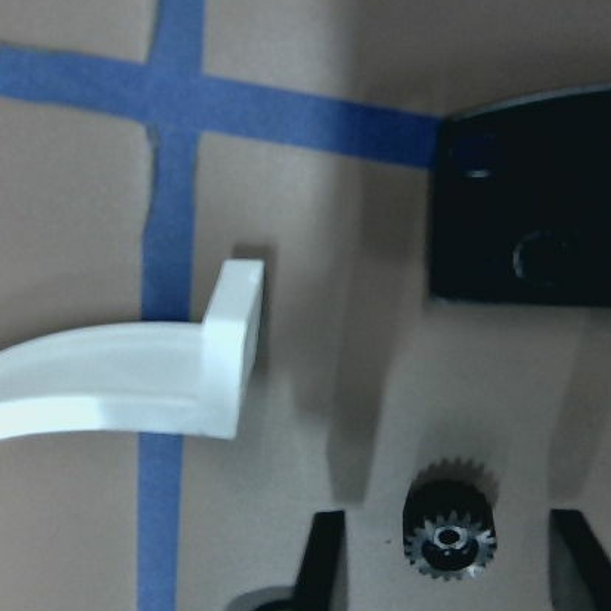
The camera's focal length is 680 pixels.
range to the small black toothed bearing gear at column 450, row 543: 16.4 centimetres.
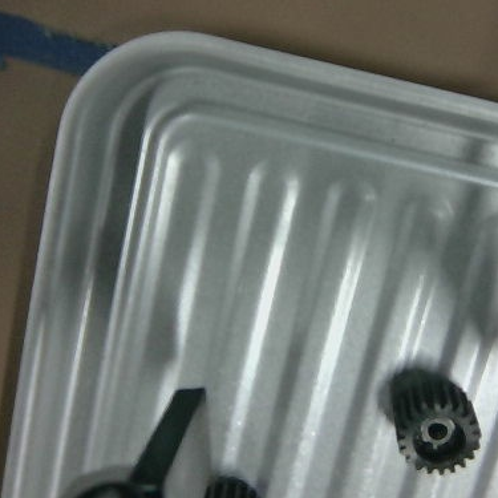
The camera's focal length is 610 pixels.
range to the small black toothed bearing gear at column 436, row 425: 15.8 centimetres.
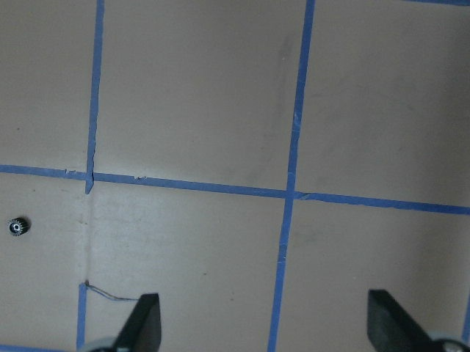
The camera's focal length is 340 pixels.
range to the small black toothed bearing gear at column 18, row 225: 41.6 centimetres.
